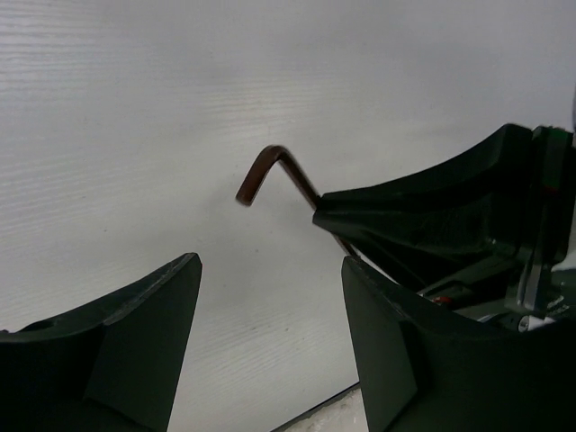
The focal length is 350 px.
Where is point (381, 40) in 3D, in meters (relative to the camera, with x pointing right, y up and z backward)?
(0.088, 0.165, -0.319)

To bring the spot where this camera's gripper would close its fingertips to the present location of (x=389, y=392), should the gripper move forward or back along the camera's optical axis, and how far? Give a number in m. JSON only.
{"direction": "back", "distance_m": 0.061}

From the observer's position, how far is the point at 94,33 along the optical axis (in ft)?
0.698

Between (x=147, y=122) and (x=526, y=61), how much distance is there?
18.13 inches

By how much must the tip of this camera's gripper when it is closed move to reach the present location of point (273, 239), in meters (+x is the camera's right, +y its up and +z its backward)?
(-0.004, 0.001, -0.156)

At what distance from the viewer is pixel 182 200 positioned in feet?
0.854

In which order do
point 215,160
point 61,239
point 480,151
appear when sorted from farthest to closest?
1. point 215,160
2. point 61,239
3. point 480,151

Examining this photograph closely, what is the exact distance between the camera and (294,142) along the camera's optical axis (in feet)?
0.972

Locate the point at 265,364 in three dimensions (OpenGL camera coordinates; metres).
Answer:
(-0.018, -0.135, -0.329)

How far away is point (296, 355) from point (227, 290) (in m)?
0.109

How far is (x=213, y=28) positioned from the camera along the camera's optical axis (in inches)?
9.69

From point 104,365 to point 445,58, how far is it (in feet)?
1.340

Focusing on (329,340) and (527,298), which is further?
(329,340)

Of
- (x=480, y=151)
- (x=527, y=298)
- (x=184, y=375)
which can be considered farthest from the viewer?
(x=184, y=375)

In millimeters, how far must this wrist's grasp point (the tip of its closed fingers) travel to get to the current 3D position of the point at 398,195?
78

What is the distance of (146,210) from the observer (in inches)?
9.80

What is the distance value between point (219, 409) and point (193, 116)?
0.252 meters

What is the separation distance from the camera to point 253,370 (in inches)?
12.76

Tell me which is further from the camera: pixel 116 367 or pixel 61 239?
pixel 61 239

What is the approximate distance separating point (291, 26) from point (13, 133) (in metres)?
0.205

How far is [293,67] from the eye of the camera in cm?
28.2

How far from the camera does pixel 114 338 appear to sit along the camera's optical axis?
0.076m

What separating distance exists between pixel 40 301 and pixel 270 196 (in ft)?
0.586

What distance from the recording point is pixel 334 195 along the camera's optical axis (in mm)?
214

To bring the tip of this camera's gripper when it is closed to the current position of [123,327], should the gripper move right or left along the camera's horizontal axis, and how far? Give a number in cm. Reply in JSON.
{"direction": "left", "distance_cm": 3.2}

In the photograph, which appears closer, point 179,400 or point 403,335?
point 403,335

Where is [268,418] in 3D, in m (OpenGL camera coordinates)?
(-0.016, -0.194, -0.345)
